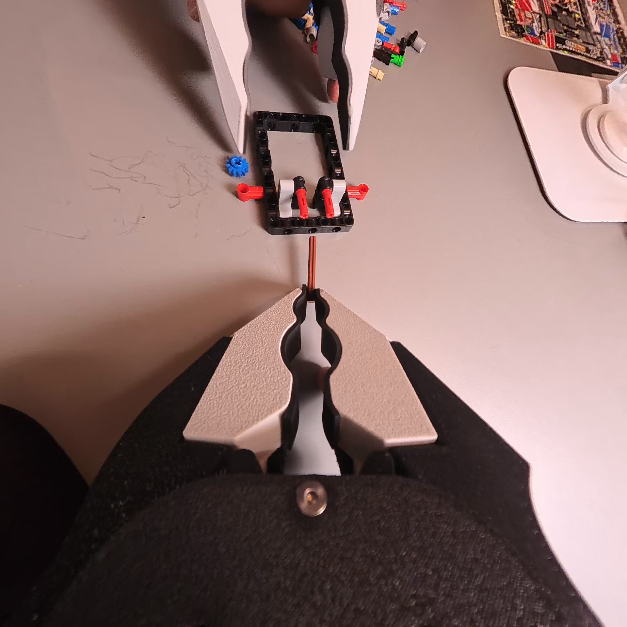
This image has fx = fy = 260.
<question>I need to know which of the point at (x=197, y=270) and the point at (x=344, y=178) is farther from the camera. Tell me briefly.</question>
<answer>That would be the point at (x=344, y=178).</answer>
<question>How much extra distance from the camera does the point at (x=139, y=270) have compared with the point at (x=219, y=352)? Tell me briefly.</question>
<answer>Approximately 5.8 cm.</answer>
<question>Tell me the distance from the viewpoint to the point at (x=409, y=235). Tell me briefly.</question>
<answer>Roughly 18.9 cm.</answer>
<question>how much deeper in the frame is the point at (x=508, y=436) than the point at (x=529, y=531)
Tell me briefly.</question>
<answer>Estimated 12.0 cm.</answer>
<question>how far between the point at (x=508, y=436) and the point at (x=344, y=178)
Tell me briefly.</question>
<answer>20.0 cm</answer>
